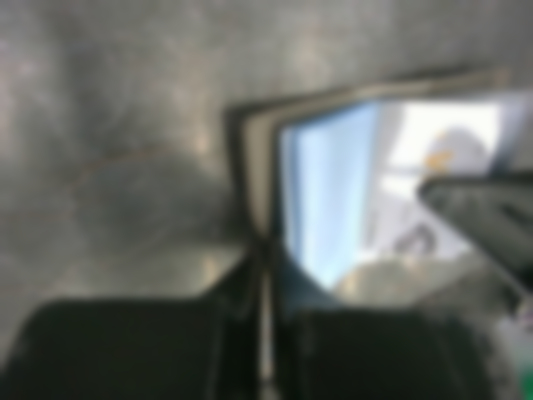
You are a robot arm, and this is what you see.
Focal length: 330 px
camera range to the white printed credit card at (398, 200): 166 mm.
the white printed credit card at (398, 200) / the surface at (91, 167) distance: 138 mm.
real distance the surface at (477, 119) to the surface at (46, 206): 171 mm.
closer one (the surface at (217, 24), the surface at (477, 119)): The surface at (217, 24).
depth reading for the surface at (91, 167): 104 mm.
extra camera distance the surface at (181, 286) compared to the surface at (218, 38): 35 mm.
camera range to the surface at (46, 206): 102 mm.
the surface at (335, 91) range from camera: 139 mm.
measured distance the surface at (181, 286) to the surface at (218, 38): 100 mm.
